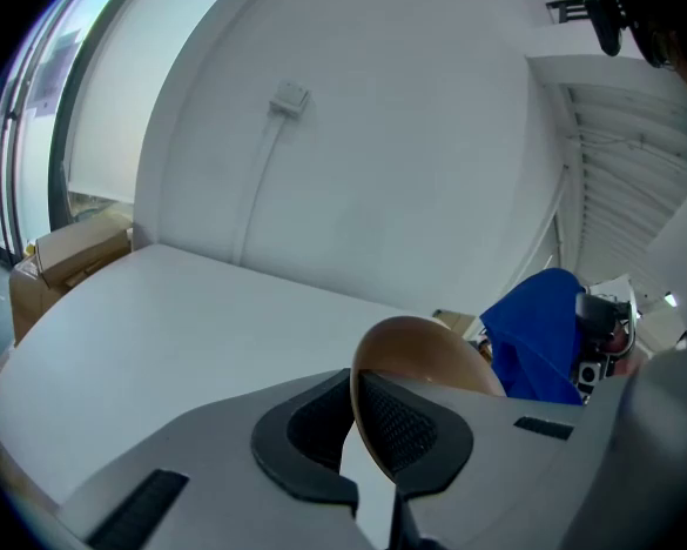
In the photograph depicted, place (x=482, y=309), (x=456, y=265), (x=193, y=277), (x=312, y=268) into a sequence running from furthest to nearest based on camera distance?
(x=482, y=309) → (x=456, y=265) → (x=312, y=268) → (x=193, y=277)

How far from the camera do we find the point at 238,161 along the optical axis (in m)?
0.409

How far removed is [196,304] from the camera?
0.328 meters

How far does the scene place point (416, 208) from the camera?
62.7 centimetres

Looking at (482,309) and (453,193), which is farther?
(482,309)

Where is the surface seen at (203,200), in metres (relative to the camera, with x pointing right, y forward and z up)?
(-0.403, 0.422, 0.218)

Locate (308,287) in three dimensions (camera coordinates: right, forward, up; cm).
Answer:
(-11.8, 58.8, -4.1)

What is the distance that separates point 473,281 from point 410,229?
667 millimetres

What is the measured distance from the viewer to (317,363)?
0.350m

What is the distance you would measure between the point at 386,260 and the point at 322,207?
1.066 feet

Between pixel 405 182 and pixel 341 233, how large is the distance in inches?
11.54

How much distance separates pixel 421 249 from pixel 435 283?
0.797ft

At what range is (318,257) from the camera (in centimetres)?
61.4

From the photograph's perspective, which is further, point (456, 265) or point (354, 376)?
point (456, 265)

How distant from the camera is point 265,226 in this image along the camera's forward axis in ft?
1.701

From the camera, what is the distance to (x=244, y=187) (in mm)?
449

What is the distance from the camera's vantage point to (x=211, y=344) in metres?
0.275
